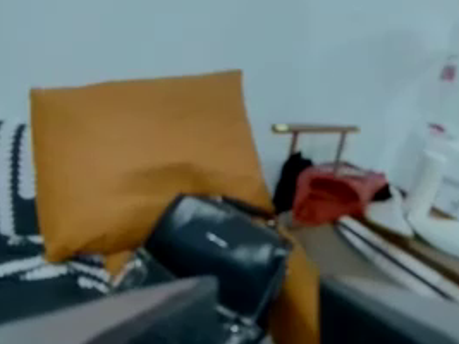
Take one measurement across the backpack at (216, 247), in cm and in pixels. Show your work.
Actual span ≈ 24.0 cm
Endpoints: (164, 213), (280, 288)
Span in the image = √((280 − 164)² + (288 − 213)²) = 138 px
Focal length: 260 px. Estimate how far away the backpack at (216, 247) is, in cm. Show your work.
Depth = focal length × actual span / span in the image = 260 × 24.0 / 138 = 45.2 cm
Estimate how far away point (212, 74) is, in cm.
65.0
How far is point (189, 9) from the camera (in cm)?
59.1
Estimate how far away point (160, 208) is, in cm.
49.4
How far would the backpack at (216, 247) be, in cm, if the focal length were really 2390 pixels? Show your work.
Depth = focal length × actual span / span in the image = 2390 × 24.0 / 138 = 415.7 cm
